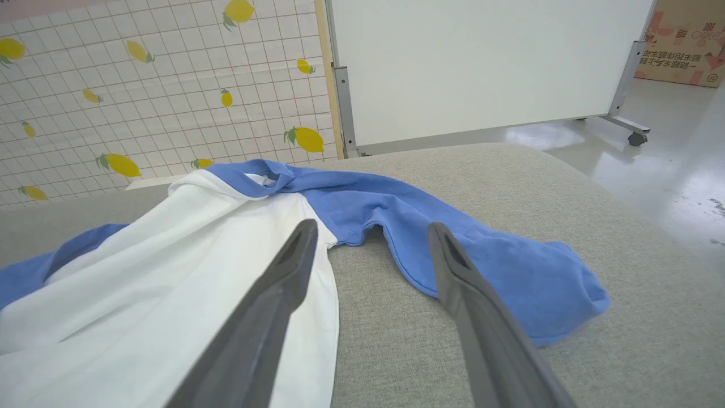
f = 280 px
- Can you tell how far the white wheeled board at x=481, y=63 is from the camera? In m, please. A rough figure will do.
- It's about 0.99 m away.
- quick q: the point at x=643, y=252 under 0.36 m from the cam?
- Yes
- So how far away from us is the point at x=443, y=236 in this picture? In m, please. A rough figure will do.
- Roughly 0.09 m from the viewpoint.
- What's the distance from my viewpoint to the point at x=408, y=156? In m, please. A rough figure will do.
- Roughly 0.41 m.
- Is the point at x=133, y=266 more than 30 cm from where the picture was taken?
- No
